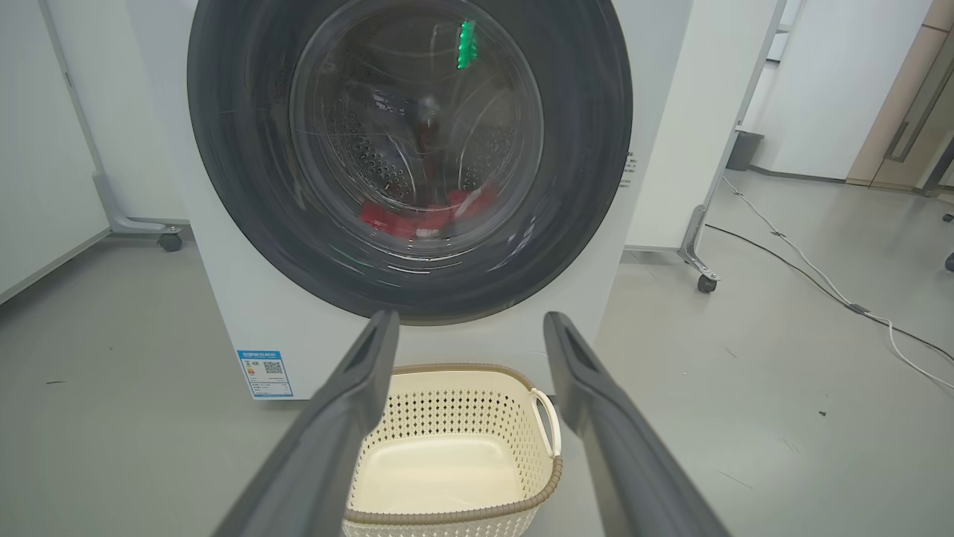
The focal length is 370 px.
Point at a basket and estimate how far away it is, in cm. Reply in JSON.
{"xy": [458, 468], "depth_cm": 53.9}
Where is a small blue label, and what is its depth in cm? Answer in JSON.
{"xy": [263, 366], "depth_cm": 56.4}
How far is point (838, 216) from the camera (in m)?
1.881
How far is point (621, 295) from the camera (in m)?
1.025
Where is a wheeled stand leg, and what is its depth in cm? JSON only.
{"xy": [687, 252], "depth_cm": 116.1}
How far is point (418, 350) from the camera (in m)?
0.567
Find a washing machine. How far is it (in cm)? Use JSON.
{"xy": [408, 136], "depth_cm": 47.5}
